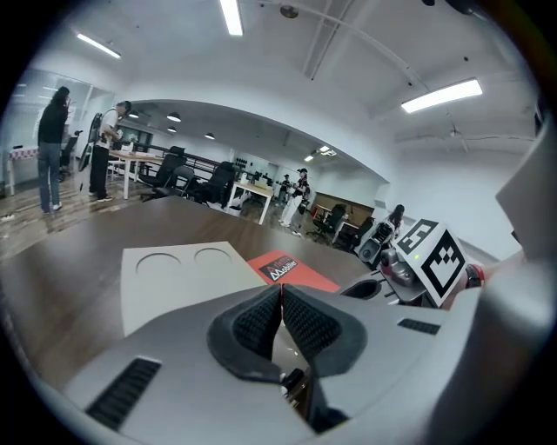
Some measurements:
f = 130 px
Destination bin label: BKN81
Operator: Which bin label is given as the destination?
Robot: The destination bin label is BKN81.
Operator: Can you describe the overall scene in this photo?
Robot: A gripper with dark, ridged fingertips reaches over a table in a large indoor workspace, seen through a wide fisheye lens. Several people stand in the background among desks and office chairs. Long bright lights hang from the pale ceiling.
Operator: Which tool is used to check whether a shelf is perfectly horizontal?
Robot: A spirit level is used to check that a shelf is horizontal.
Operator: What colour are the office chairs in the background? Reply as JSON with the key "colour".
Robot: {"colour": "black"}
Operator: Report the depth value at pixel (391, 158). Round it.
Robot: 2.4 m
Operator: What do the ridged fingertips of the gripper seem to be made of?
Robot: Rubber or soft plastic
